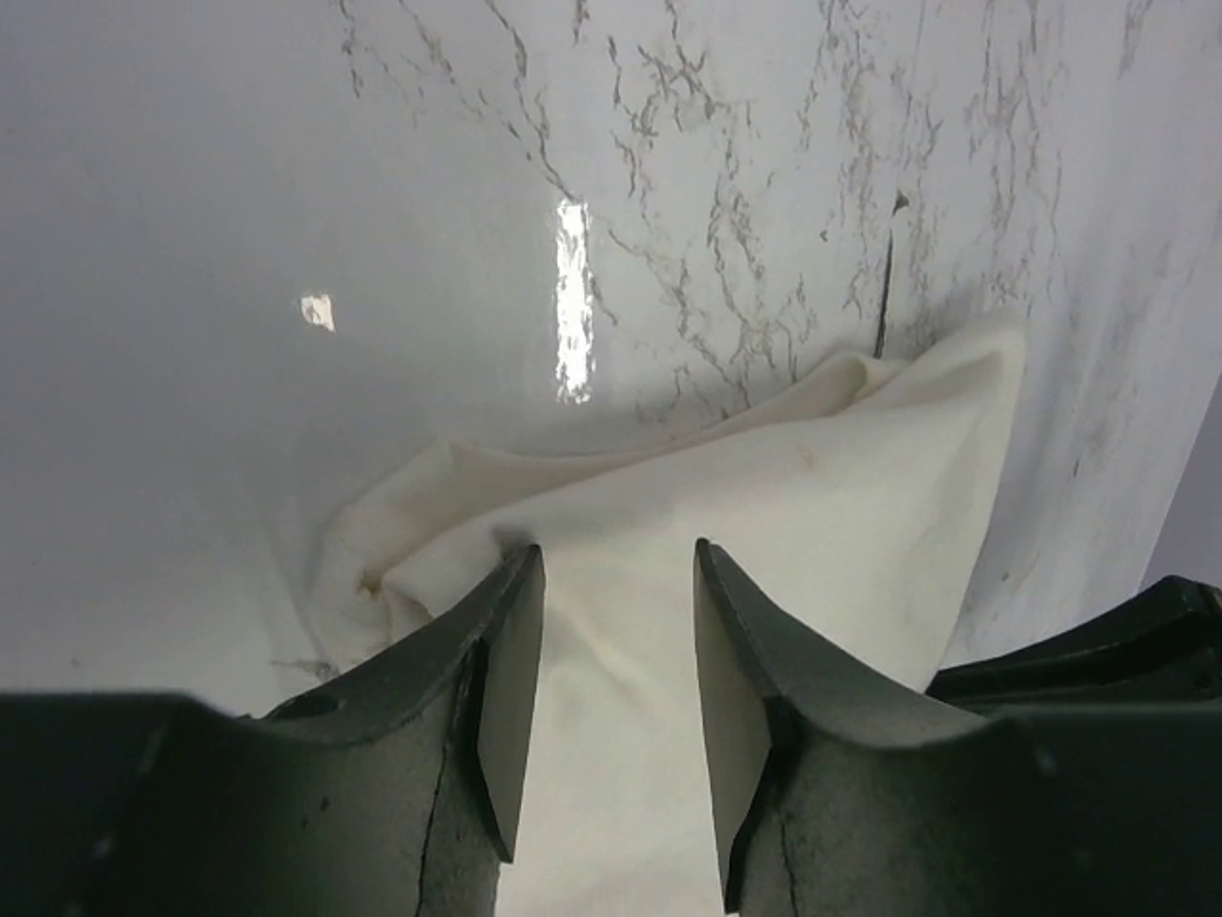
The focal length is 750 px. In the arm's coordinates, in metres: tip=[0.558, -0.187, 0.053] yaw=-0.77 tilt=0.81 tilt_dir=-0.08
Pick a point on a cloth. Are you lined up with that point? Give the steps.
Cloth: at (850, 488)
Going straight down, the gripper lands at: (550, 516)
Error right in the picture ≈ 0.101 m
Error up in the picture ≈ -0.019 m (as if seen from straight overhead; perspective puts the point's pixel above the landing spot)
Picture right, in the arm's axes = (cos(yaw), sin(yaw)) = (cos(-0.77), sin(-0.77)) = (0.718, -0.696)
Picture up, in the arm's axes = (-sin(yaw), cos(yaw)) = (0.696, 0.718)
Move = error right * picture right + error up * picture up = 0.101 * (0.718, -0.696) + (-0.019) * (0.696, 0.718) = (0.059, -0.084) m
New position = tip + move = (0.558, -0.187) + (0.059, -0.084) = (0.617, -0.271) m
Distance to move = sqrt(0.059^2 + (-0.084)^2) = 0.103 m
Lined up (within 0.02 m)? 0.103 >= 0.02, so no
